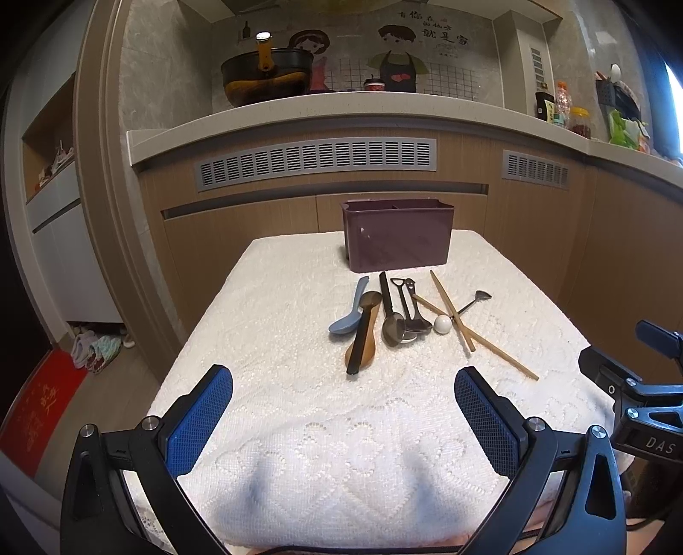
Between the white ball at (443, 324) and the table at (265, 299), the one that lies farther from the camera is the table.
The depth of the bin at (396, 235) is four hundred two millimetres.
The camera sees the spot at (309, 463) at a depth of one hundred sixty-seven millimetres.
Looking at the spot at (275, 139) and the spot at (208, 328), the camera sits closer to the spot at (208, 328).
